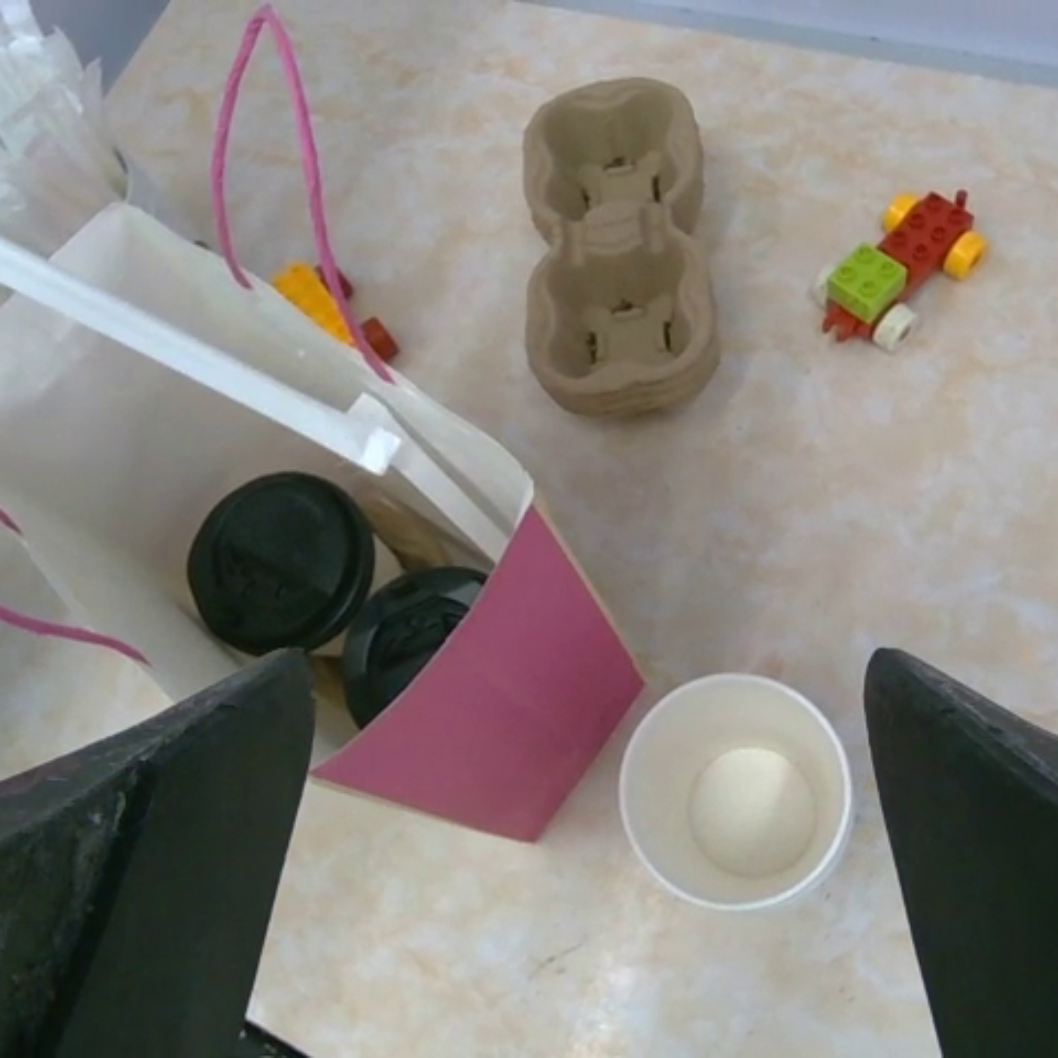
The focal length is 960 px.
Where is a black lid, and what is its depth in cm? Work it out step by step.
Position in the image: (278, 567)
Edges: (187, 570), (374, 553)
Size in pixels = sqrt((374 - 187)^2 + (570 - 553)^2) = 188 px
Real size: about 9.0 cm
Depth = focal length * real size / size in pixels = 960 * 9.0 / 188 = 46.0 cm
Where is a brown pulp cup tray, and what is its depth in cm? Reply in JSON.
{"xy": [622, 307], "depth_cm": 57.9}
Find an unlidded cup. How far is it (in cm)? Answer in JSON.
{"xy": [732, 770], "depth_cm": 46.7}
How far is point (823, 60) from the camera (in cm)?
65.9
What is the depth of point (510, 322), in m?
0.631
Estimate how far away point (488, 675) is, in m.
0.359
